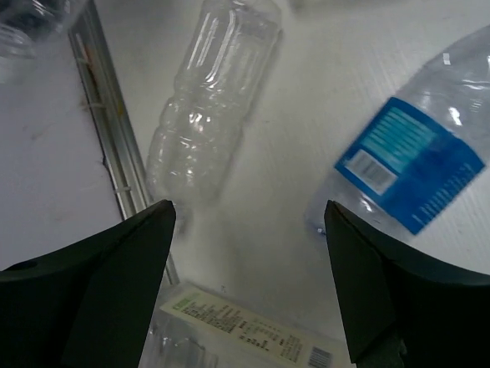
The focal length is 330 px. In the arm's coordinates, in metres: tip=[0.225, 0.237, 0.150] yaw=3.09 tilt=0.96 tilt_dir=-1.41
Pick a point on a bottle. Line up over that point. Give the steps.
Bottle: at (434, 135)
Going straight down, the gripper lands at: (300, 198)
Gap right in the image ~ 0.093 m
Gap up in the image ~ 0.042 m
Image right, in the arm's axes = (cos(yaw), sin(yaw)) = (cos(3.09), sin(3.09)) = (-0.999, 0.052)
Image up, in the arm's axes = (-sin(yaw), cos(yaw)) = (-0.052, -0.999)
Move = gap right * image right + gap up * image up = 0.093 * (-0.999, 0.052) + 0.042 * (-0.052, -0.999) = (-0.095, -0.037) m
Goal = tip + move = (0.225, 0.237) + (-0.095, -0.037) = (0.130, 0.200) m
Distance to move = sqrt((-0.095)**2 + (-0.037)**2) = 0.102 m
Lined up before the move (within 0.02 m)? 0.102 >= 0.02, so no
